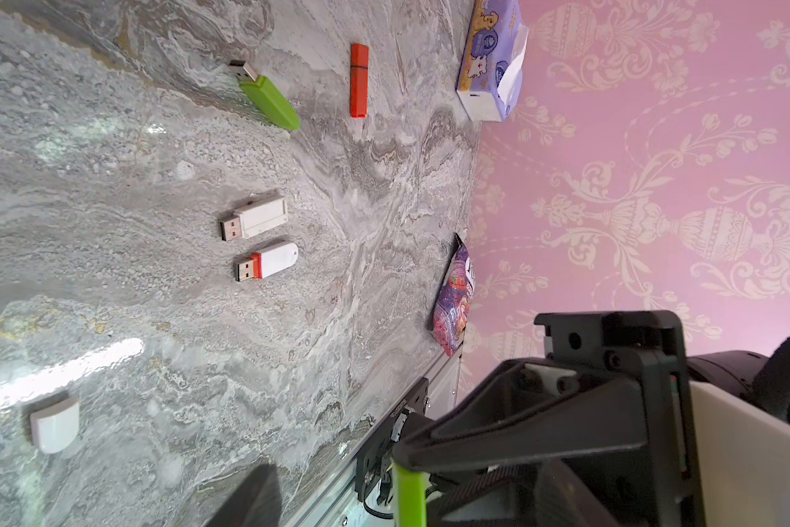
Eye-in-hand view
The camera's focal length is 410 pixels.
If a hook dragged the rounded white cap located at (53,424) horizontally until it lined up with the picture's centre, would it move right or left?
Right
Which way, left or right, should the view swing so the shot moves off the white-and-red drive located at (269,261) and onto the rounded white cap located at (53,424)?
Left
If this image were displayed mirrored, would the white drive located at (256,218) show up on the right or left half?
Right
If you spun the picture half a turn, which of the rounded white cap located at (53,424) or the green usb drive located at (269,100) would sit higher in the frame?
The rounded white cap
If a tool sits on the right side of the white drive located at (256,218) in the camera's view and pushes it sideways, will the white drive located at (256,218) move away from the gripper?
Yes
